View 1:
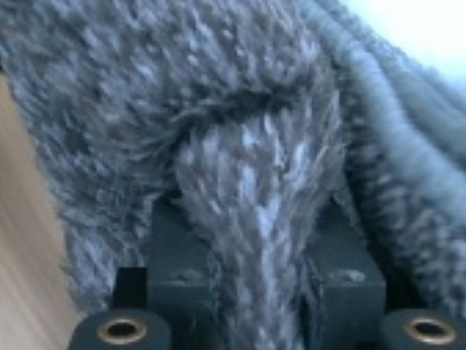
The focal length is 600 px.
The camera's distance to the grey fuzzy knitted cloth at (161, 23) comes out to 8.3 cm.
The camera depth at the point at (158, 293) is 7.5 cm.
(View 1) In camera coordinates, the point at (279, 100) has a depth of 8.7 cm.
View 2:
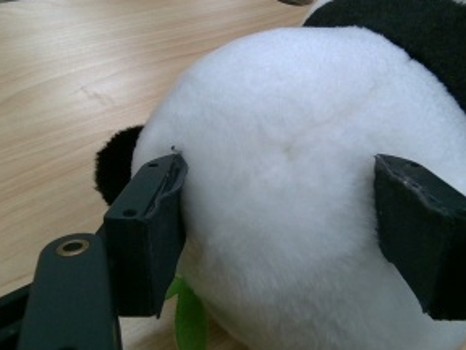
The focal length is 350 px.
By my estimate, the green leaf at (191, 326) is 15.1 cm from the camera.
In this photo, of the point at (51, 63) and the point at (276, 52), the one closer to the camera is the point at (276, 52).
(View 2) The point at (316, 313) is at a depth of 8.5 cm.
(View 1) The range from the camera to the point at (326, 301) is 7.6 cm.
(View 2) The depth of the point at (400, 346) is 8.4 cm.
